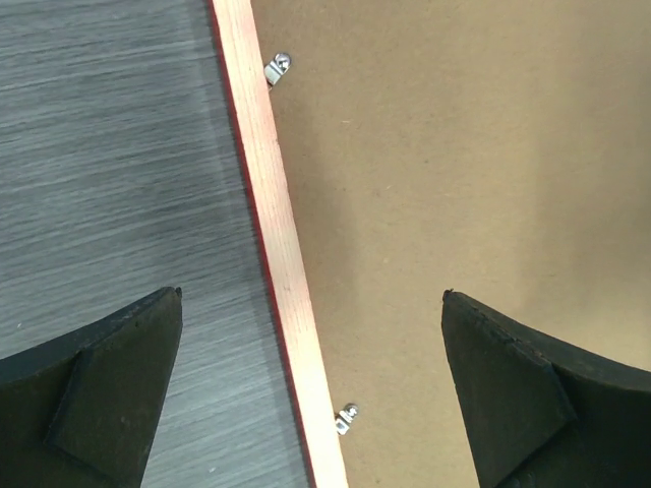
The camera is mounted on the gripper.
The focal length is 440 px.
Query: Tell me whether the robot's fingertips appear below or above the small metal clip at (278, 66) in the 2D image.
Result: below
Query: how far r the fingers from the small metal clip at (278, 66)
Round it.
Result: 4 in
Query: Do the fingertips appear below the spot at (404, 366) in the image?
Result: no
